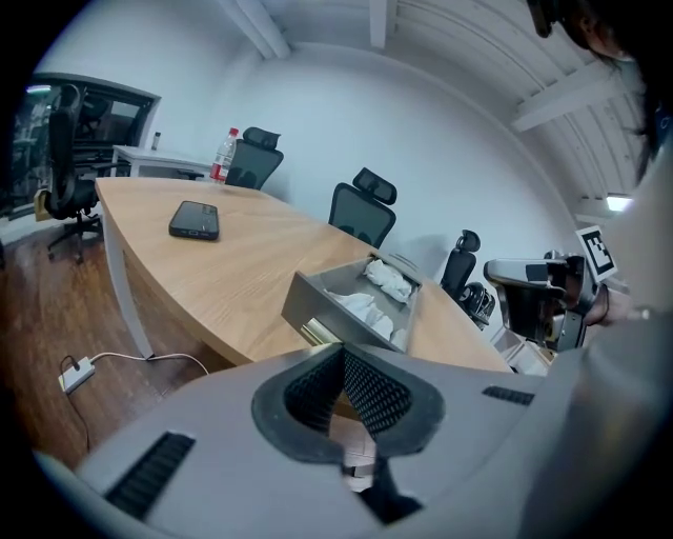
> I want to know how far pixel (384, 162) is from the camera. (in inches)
I'd say 54 in.
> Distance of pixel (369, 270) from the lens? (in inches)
I'd say 12 in.
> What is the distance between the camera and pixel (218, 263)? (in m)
About 0.17 m from the camera.
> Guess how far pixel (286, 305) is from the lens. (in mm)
145 mm from the camera.
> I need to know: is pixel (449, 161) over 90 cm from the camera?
yes
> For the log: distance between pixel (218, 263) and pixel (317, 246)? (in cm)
~26 cm
